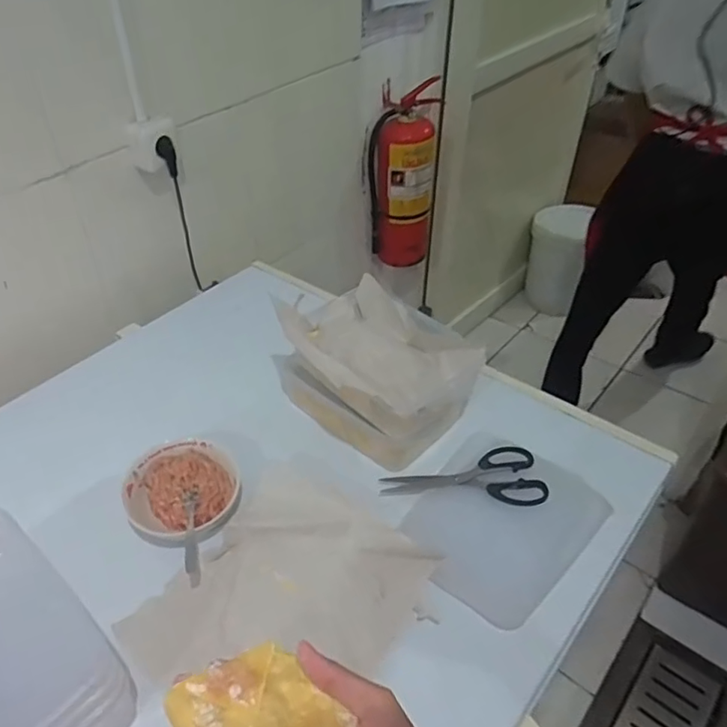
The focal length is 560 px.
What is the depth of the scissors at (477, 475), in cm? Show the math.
Edge pixels: (379, 479), (549, 494)
True size parallel to the image plane ≈ 21.8 cm
Apparent size = √((549 - 379)² + (494 - 479)²) = 171 px
Distance = focal length × true size / apparent size = 560 × 21.8 / 171 = 71.4 cm
